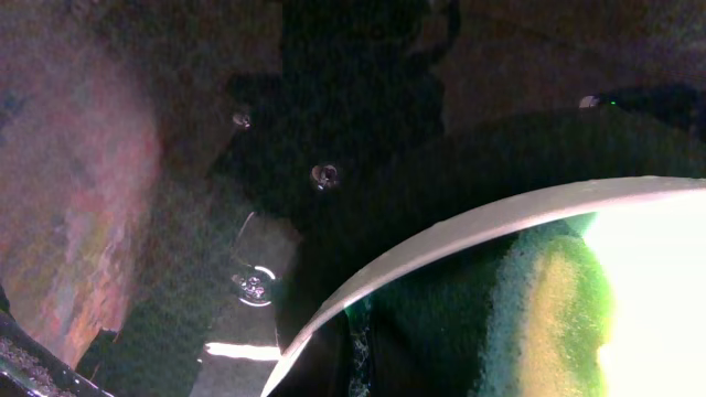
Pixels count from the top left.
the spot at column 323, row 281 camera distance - 100 mm
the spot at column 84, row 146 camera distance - 76 mm
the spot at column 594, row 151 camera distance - 84 mm
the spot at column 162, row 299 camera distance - 102 mm
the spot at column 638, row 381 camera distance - 112 mm
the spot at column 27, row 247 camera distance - 90 mm
